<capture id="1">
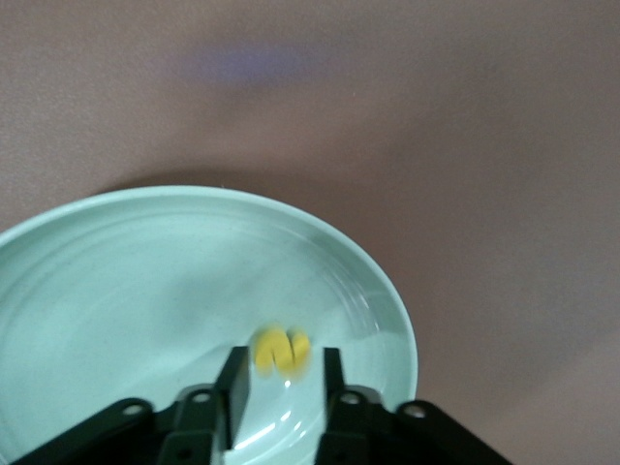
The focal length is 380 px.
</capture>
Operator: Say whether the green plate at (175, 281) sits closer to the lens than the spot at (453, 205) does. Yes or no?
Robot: yes
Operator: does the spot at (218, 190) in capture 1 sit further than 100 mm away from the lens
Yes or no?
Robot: yes
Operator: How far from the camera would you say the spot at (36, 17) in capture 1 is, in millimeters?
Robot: 120
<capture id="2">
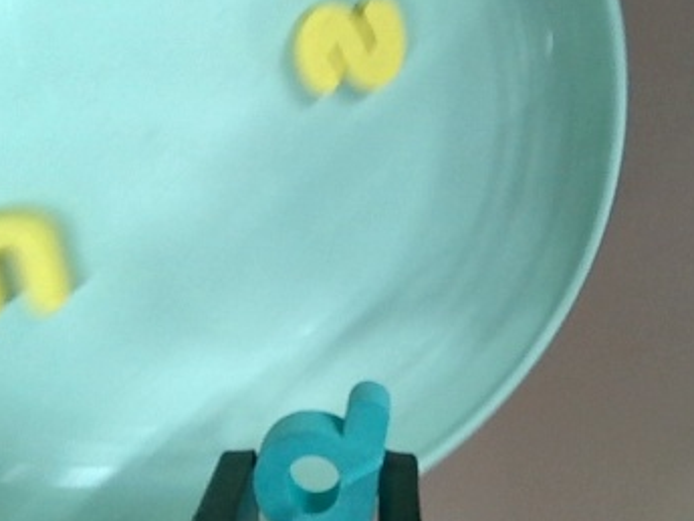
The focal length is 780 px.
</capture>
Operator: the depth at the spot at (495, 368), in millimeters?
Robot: 207
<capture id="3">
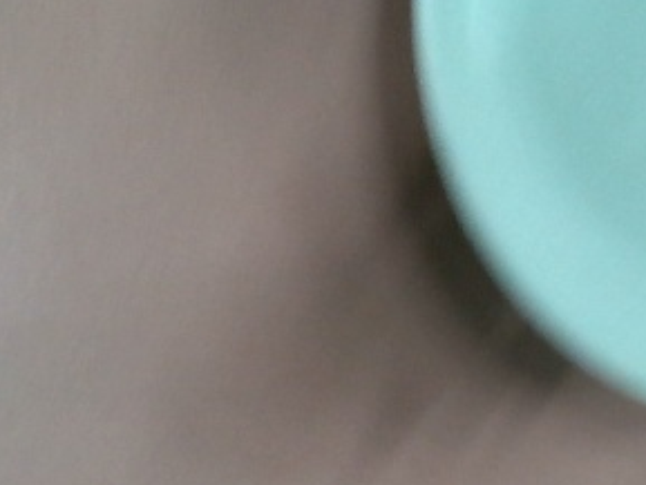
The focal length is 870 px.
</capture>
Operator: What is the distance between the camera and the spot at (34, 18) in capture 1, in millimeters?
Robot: 120
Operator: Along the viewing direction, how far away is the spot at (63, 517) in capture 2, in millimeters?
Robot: 195
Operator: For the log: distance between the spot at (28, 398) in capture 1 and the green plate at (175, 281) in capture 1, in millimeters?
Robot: 79
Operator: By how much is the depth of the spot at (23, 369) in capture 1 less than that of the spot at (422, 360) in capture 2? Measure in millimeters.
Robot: 63
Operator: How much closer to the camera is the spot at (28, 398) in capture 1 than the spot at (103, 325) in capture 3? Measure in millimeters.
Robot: 52
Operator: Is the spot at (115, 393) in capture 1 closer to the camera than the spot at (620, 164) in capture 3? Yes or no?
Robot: yes
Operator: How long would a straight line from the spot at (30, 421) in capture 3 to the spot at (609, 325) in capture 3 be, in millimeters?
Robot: 137
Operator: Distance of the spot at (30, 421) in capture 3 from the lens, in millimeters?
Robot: 207
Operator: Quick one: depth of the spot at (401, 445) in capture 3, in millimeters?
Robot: 216
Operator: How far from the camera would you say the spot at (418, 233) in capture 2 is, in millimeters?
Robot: 202
